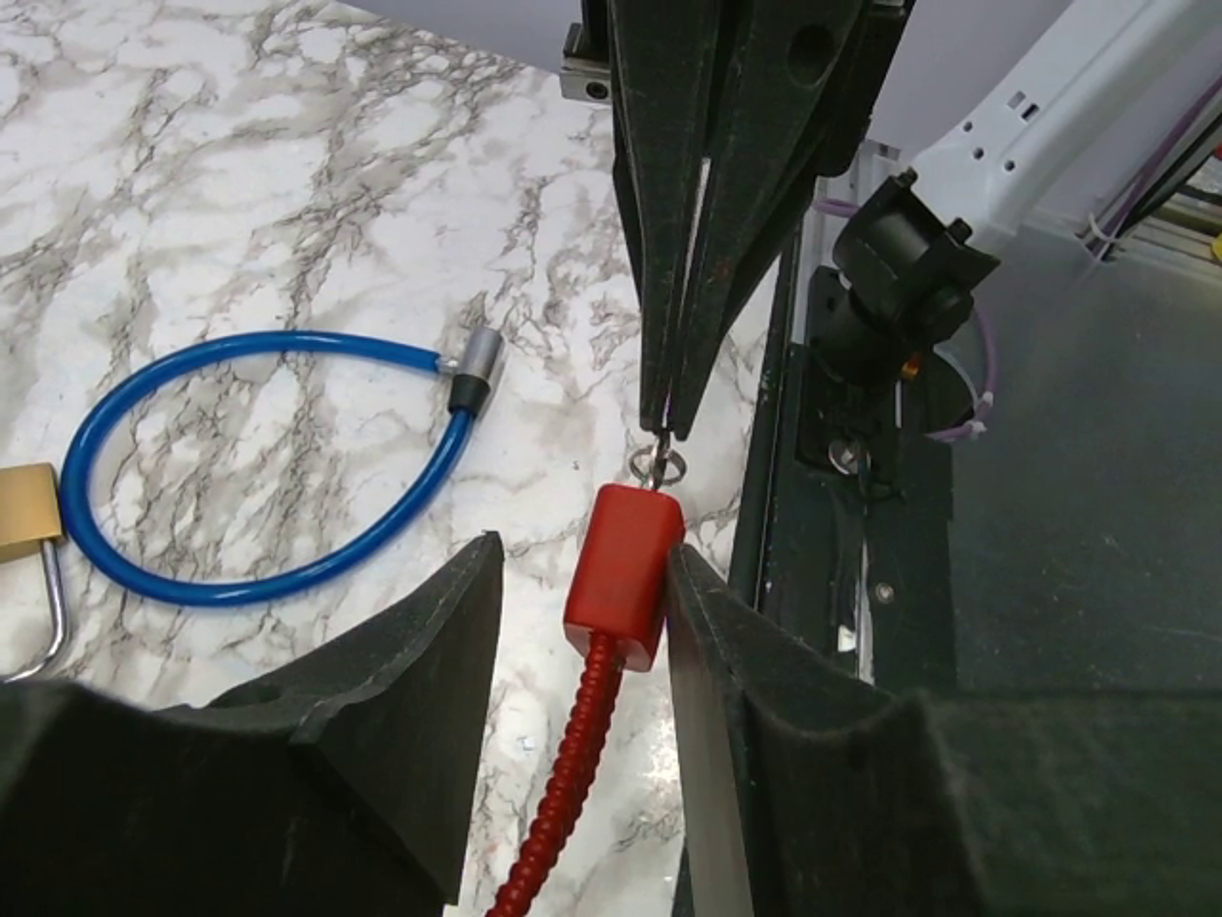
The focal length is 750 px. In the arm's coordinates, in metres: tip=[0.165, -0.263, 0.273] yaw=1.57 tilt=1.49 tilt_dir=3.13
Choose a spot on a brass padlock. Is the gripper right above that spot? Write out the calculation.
Brass padlock: at (31, 526)
Going straight down, the gripper lands at: (584, 561)
Gap right in the image ~ -0.245 m
Gap up in the image ~ 0.117 m
Image right, in the arm's axes = (cos(yaw), sin(yaw)) = (cos(1.57), sin(1.57)) = (0.001, 1.000)
Image up, in the arm's axes = (-sin(yaw), cos(yaw)) = (-1.000, 0.001)
Move = gap right * image right + gap up * image up = -0.245 * (0.001, 1.000) + 0.117 * (-1.000, 0.001) = (-0.117, -0.245) m
New position = tip + move = (0.165, -0.263) + (-0.117, -0.245) = (0.048, -0.508) m
Distance to move = sqrt((-0.117)**2 + (-0.245)**2) = 0.272 m
Lined up (within 0.02 m)? 0.272 >= 0.02, so no
